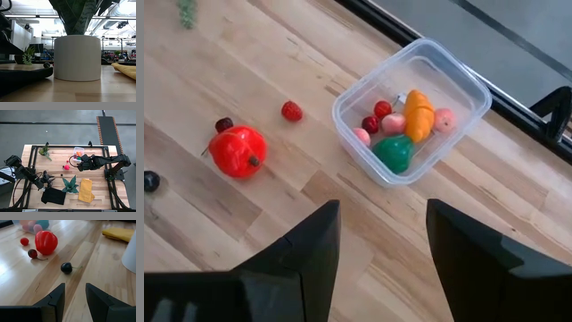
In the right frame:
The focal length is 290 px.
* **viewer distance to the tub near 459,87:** 0.37 meters
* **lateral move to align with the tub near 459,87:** right: 0.12 meters
